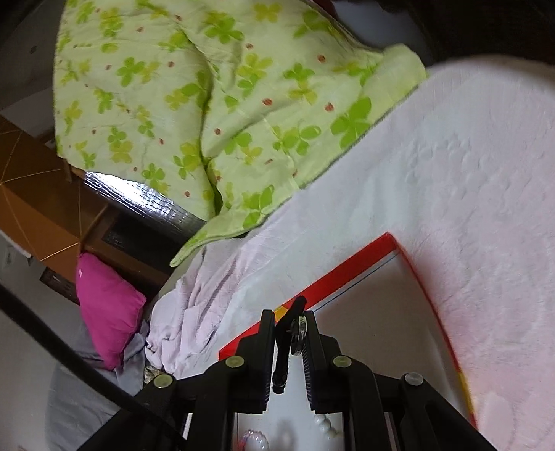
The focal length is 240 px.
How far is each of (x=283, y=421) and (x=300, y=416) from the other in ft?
0.078

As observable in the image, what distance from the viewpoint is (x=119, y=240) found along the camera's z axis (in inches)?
31.59

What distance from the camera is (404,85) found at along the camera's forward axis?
0.960 ft

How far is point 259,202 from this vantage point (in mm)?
500

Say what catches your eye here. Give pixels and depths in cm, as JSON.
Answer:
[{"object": "magenta pillow", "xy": [105, 311], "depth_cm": 61.3}]

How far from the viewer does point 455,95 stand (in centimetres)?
20.9

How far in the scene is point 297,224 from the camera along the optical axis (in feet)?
1.159

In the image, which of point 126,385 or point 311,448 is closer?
point 311,448

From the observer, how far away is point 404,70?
0.947 ft

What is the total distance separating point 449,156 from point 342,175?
0.162m

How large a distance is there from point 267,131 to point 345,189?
299 mm

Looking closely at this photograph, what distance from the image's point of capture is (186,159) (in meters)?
0.617

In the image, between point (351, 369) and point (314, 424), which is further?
point (314, 424)

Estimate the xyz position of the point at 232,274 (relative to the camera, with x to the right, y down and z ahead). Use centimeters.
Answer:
(-8.8, 9.4, 44.7)

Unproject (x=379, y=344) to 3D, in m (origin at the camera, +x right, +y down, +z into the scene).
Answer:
(0.076, 0.086, 0.145)

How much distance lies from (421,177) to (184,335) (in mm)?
511

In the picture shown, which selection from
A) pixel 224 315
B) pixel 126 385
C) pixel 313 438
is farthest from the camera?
pixel 126 385

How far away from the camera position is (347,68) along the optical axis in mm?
439
